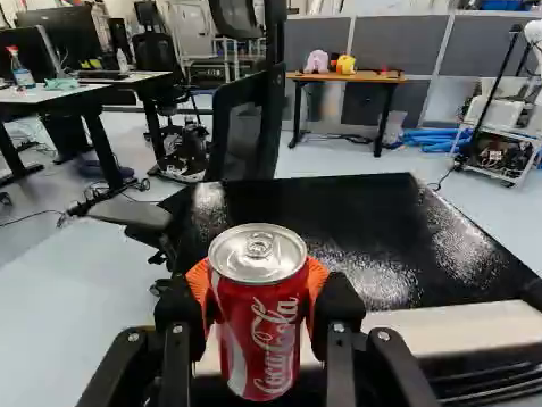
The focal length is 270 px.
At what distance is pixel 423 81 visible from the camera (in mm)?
2823

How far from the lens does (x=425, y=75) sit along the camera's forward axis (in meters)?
2.782

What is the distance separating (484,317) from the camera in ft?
0.971

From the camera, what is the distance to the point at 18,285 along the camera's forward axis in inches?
50.65

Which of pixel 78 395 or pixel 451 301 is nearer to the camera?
pixel 451 301

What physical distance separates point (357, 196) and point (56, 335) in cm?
134.3

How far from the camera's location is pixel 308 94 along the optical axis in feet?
10.352

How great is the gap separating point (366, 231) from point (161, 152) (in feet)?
7.662

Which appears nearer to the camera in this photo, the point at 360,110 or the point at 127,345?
the point at 127,345

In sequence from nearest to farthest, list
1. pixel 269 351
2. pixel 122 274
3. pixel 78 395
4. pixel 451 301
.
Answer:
pixel 269 351 < pixel 451 301 < pixel 78 395 < pixel 122 274

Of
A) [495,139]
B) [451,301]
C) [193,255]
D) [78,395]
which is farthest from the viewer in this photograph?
[495,139]

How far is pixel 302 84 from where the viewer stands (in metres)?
2.824

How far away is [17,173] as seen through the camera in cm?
230.2

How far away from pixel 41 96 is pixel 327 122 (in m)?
2.666

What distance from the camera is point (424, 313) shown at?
0.300m

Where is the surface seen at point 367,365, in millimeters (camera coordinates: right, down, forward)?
(41, 69, 114)

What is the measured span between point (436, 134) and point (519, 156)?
0.798 metres

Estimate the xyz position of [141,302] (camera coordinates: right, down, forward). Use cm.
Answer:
(-62.0, 47.7, 123.1)

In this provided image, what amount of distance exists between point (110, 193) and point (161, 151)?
2.023ft

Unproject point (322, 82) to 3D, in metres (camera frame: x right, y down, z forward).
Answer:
(0.552, -1.317, 3.061)

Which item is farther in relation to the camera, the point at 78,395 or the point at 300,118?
the point at 300,118

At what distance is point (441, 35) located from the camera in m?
2.585

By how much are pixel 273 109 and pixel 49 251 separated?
162.6 centimetres
